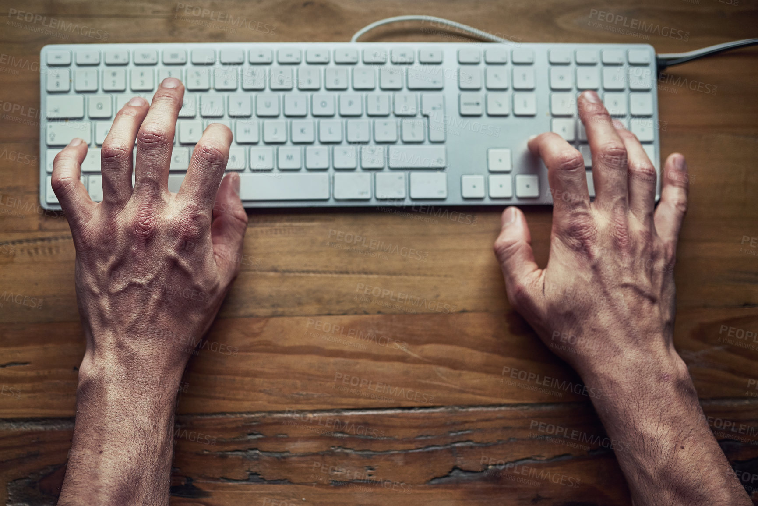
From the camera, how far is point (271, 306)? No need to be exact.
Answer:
The depth is 41 centimetres.
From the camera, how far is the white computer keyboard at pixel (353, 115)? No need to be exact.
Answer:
The depth is 41 centimetres.
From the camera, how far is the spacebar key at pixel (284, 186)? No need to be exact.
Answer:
The depth is 40 centimetres.
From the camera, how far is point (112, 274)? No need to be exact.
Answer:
The depth is 37 centimetres.
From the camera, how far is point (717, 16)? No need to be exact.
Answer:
The depth is 44 centimetres.
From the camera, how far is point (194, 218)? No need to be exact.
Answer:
The depth is 37 centimetres.
